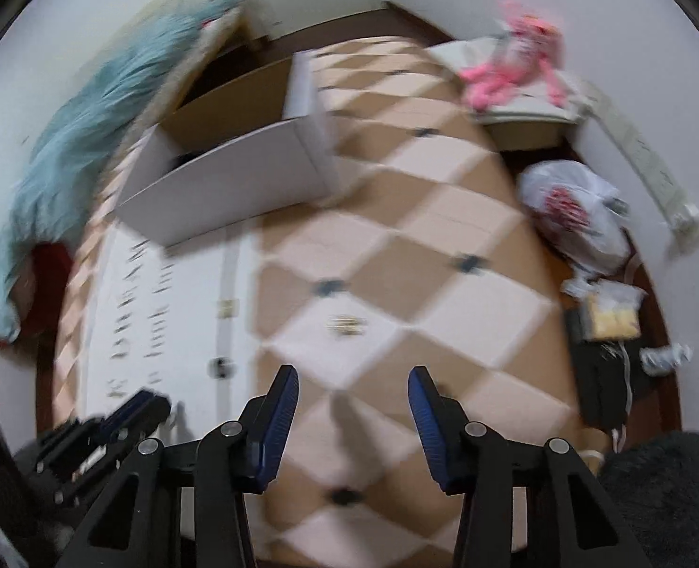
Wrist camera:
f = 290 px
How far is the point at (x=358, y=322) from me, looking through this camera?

Approx. 162 mm.

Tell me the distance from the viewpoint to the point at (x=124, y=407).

Approx. 135 mm.

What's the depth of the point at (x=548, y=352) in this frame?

Approx. 127 mm.

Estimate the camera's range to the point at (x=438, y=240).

Approx. 168 mm.

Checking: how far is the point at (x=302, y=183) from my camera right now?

Approx. 191 mm.

